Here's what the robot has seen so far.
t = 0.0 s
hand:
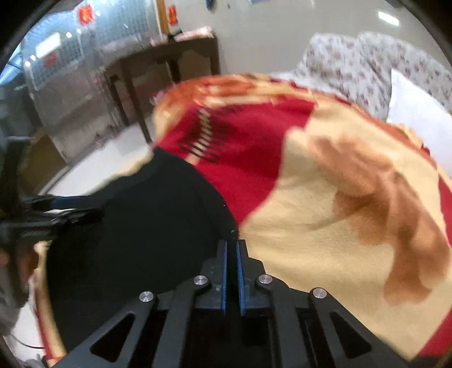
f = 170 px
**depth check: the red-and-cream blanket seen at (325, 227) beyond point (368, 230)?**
yes

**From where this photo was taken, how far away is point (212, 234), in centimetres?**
approximately 15.2 cm

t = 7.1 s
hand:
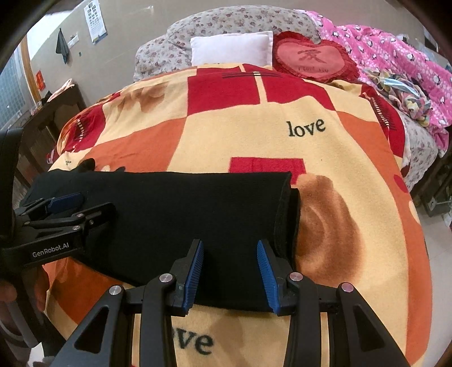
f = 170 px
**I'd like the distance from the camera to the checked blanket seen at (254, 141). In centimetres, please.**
approximately 21.3 cm

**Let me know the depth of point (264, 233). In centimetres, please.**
approximately 12.6 cm

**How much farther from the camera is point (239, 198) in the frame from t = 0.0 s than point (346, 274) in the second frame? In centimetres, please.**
7.2 cm

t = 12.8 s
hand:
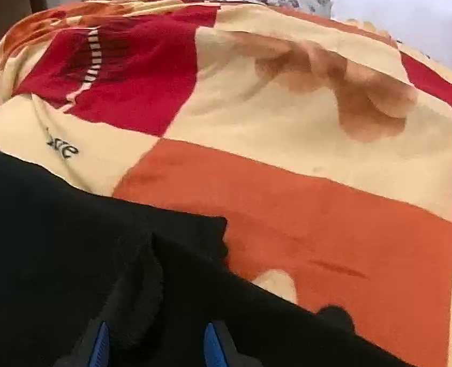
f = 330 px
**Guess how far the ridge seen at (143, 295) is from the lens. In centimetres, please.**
approximately 13.0 cm

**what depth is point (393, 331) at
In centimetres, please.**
approximately 16.5 cm

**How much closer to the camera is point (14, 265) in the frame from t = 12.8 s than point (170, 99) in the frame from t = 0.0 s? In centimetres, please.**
25.5 cm

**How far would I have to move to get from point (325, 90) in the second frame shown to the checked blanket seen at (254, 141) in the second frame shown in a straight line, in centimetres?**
approximately 18.1 cm

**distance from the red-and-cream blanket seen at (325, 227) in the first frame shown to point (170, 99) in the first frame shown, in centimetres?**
approximately 46.9 cm

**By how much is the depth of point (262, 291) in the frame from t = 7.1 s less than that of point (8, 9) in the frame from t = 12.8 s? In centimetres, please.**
130.7 cm

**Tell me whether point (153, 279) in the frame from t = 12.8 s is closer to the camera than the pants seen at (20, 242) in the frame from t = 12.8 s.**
yes

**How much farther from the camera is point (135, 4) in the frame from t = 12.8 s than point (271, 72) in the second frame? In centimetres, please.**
35.1 cm

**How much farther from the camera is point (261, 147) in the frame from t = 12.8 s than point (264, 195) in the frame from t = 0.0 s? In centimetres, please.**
9.7 cm

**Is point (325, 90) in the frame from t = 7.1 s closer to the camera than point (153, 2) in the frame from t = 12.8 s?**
yes

